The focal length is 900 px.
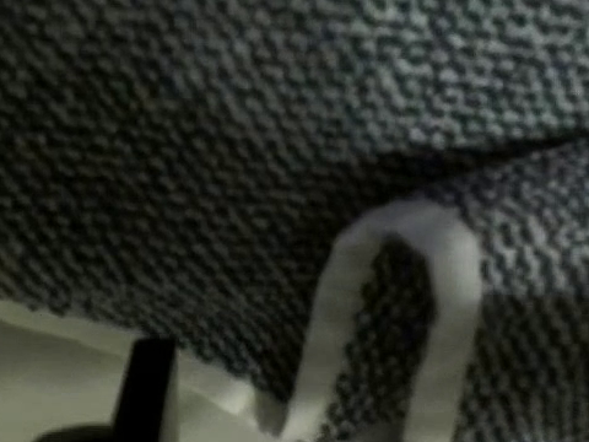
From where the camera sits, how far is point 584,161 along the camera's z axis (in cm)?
15.0

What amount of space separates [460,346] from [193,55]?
2.52 inches

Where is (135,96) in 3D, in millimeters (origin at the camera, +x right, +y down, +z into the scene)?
(-25, -19, 142)

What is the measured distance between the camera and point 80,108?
14.2 cm

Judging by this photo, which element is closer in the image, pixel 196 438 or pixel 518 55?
pixel 518 55

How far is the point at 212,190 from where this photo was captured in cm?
14.9

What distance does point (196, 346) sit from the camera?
161mm

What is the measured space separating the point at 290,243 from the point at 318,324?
0.015 m

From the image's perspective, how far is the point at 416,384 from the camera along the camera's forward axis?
153mm

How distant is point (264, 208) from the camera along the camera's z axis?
5.96 inches

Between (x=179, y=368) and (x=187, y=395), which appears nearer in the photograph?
(x=179, y=368)

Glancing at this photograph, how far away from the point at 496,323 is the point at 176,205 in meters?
0.057

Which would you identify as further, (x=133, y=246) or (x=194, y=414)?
(x=194, y=414)

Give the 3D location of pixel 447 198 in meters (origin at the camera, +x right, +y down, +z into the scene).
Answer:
(0.025, -0.004, 0.147)

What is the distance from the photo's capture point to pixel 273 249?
0.154m

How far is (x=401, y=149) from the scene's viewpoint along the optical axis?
150mm

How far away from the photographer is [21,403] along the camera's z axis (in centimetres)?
21.8

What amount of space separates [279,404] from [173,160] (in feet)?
0.167

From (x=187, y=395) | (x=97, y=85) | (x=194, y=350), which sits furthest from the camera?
(x=187, y=395)

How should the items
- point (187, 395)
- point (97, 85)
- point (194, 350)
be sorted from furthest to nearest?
point (187, 395), point (194, 350), point (97, 85)

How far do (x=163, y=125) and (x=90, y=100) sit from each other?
0.040 ft

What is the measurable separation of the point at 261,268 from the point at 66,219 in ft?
0.112

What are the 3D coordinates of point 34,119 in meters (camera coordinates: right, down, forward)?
(-0.041, -0.016, 0.142)
